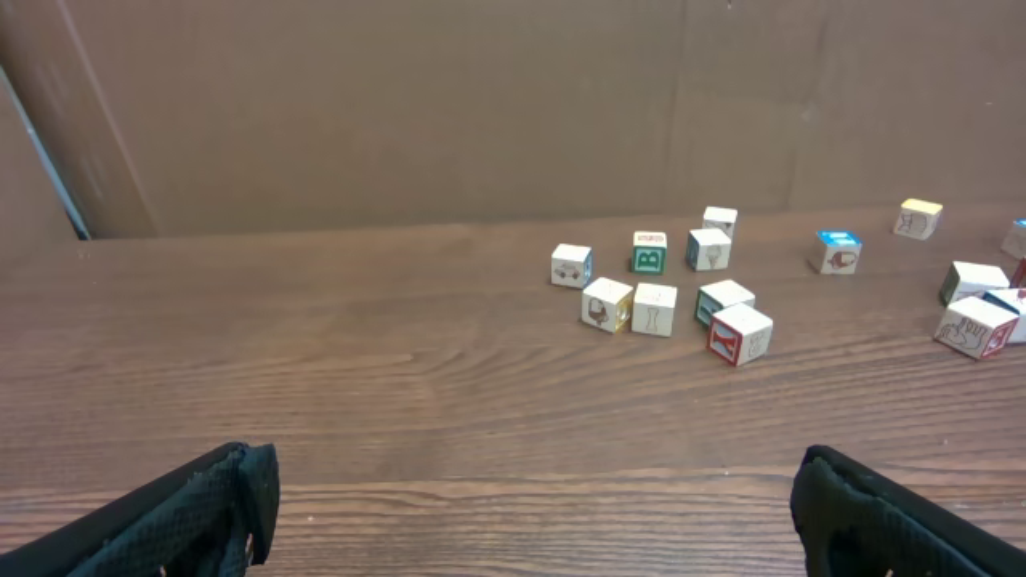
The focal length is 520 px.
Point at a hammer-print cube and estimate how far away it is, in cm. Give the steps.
Position in the image: (836, 255)
Edges: (835, 231), (835, 273)
Span in the image = 273 - 231 = 42 px
True span ~ 3.8 cm
Depth = focal length * true span / span in the image = 520 * 3.8 / 42 = 47.0 cm
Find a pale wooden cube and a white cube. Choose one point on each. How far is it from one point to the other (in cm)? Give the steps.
Pale wooden cube: at (743, 327), depth ~ 36.0 cm
White cube: at (978, 322), depth ~ 35.3 cm
Difference in the image plane ~ 16.0 cm
Depth difference = 36.0 - 35.3 = 0.7 cm
Distance = sqrt(difference in the image plane**2 + depth difference**2) = sqrt(16.0**2 + 0.7**2) = 16.0 cm
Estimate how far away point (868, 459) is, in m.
0.295
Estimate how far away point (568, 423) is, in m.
0.331
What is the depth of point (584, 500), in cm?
28.1
